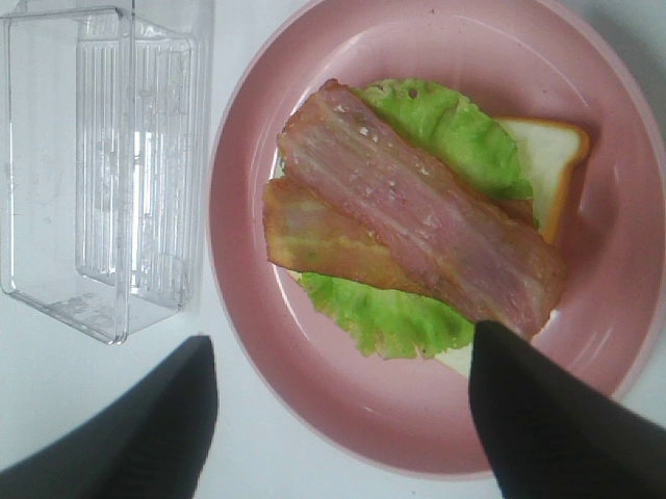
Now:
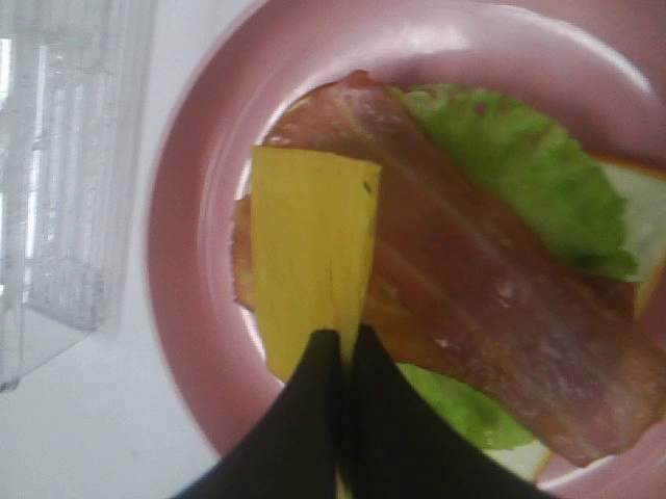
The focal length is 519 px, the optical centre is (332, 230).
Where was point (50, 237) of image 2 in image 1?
[149, 238]
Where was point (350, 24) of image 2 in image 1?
[334, 51]
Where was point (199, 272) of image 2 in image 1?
[248, 247]
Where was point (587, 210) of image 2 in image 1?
[495, 154]
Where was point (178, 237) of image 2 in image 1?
[231, 220]
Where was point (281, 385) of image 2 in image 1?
[315, 331]
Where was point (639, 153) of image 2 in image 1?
[544, 112]
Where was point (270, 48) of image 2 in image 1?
[281, 75]
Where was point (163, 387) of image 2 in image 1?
[233, 347]
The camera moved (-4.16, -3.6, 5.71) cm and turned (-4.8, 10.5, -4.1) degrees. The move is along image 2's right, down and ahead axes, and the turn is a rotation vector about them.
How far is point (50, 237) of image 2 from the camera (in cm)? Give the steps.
In image 1: (149, 238)
Lens distortion: small
Without the rotation = (149, 238) rotated by (4.8, -10.5, 4.1) degrees = (34, 175)
Shift in y = 175 - 237 = -62 px
Pixels from centre = 175 - 230 = -55 px
Depth = (focal length * move down - pixels from centre * move ahead) / shift = (519 * (-3.6) - (-55) * 5.71) / (-62) = (-1868.4 - (-314.05)) / (-62) = -1554.35 / (-62) = 25.1 cm
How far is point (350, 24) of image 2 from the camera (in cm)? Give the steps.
In image 1: (334, 51)
Lens distortion: small
Without the rotation = (334, 51) rotated by (4.8, -10.5, 4.1) degrees = (252, -5)
Shift in x = 252 - 350 = -98 px
Pixels from centre = 252 - 332 = -80 px
Depth = (focal length * move right - pixels from centre * move ahead) / shift = (519 * (-4.16) - (-80) * 5.71) / (-98) = (-2159.04 - (-456.8)) / (-98) = -1702.24 / (-98) = 17.4 cm
